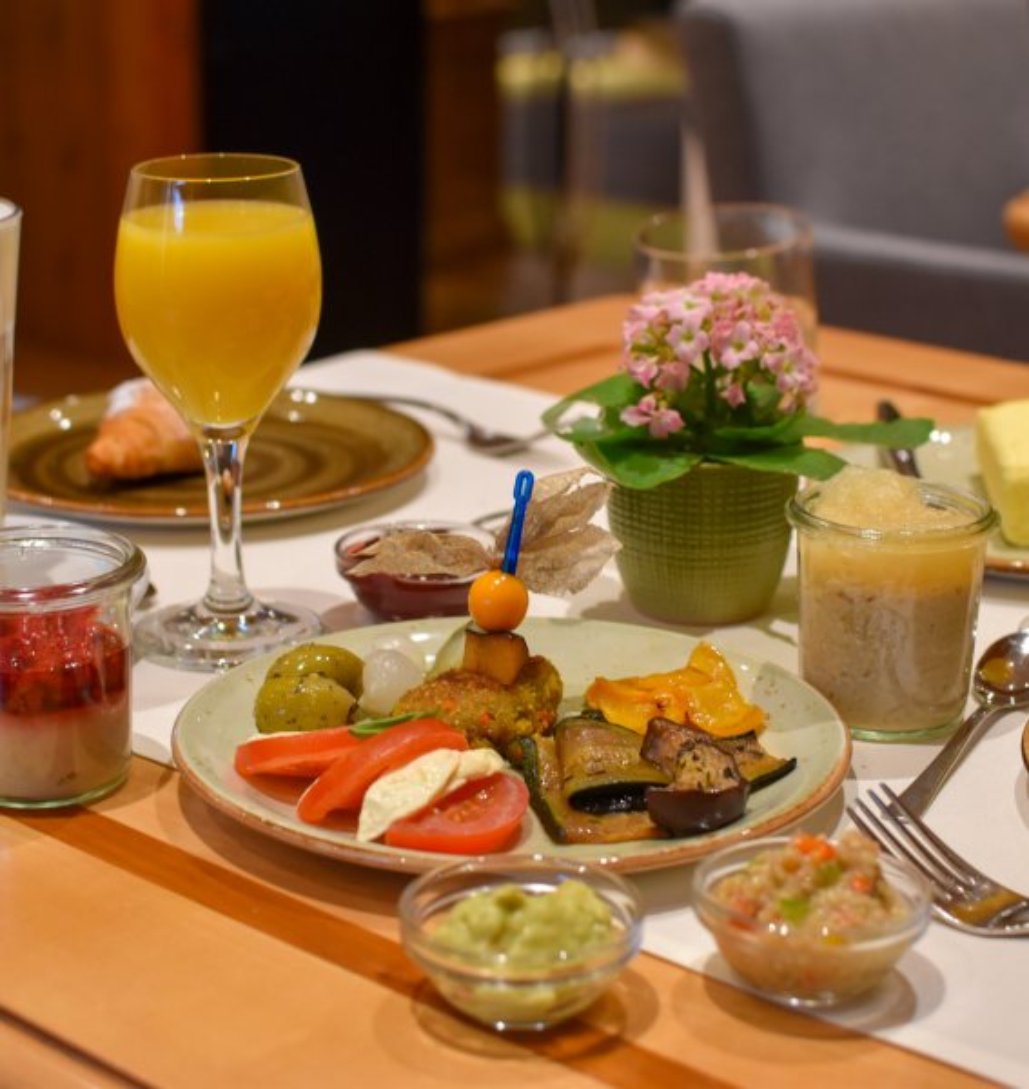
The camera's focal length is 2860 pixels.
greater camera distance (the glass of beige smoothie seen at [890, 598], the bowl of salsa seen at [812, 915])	glass of beige smoothie
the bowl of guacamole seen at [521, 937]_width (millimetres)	63
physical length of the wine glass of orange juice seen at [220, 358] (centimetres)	18
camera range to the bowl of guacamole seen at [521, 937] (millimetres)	753
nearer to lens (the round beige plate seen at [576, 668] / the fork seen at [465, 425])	round beige plate
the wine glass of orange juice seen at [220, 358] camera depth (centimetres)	99
